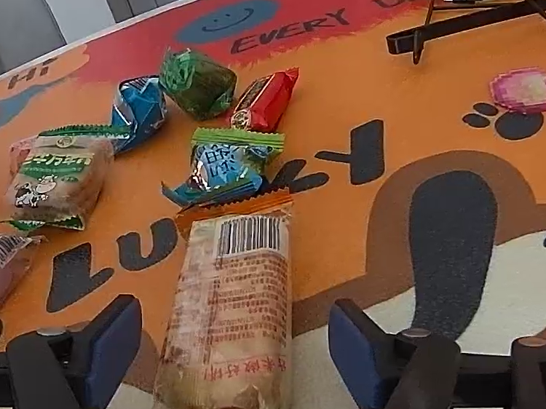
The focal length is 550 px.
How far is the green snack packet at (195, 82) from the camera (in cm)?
31.3
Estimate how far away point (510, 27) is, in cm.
30.6
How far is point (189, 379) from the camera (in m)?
0.118
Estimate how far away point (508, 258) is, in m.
0.172
